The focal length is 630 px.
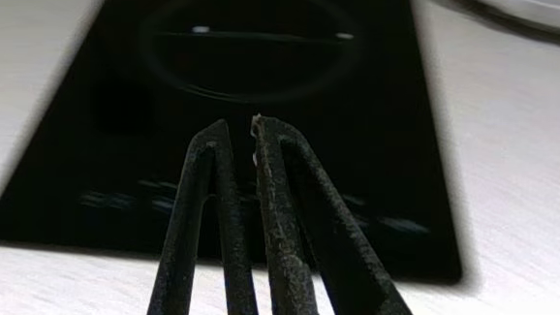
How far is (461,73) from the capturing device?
0.541 meters

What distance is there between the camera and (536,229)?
16.54 inches

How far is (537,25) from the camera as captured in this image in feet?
1.924

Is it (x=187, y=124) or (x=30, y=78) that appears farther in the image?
(x=30, y=78)

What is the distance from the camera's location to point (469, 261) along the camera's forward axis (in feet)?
1.306

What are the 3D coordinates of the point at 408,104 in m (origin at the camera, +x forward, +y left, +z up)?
(0.500, -0.097, 0.041)

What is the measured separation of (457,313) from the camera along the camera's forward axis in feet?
1.218

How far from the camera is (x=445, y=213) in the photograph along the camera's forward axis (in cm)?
42.0

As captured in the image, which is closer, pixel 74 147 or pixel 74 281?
pixel 74 281

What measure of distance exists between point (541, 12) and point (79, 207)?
1.372 feet

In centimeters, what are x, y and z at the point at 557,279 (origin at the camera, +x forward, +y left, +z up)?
(39.3, -16.3, -7.3)

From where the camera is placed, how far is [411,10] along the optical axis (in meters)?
0.604

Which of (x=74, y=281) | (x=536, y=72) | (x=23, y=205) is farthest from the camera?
(x=536, y=72)

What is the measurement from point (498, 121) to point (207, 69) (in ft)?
0.759

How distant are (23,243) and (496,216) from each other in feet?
1.005

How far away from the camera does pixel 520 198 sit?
1.442 feet

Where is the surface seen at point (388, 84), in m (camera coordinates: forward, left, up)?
(0.518, -0.084, 0.059)

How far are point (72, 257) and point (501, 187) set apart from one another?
0.290 metres

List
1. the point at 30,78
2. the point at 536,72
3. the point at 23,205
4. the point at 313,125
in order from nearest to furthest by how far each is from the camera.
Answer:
1. the point at 23,205
2. the point at 313,125
3. the point at 30,78
4. the point at 536,72

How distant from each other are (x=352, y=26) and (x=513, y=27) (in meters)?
0.146

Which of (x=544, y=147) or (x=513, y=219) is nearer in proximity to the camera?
(x=513, y=219)

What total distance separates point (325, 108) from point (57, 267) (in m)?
0.233

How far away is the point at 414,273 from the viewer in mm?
383
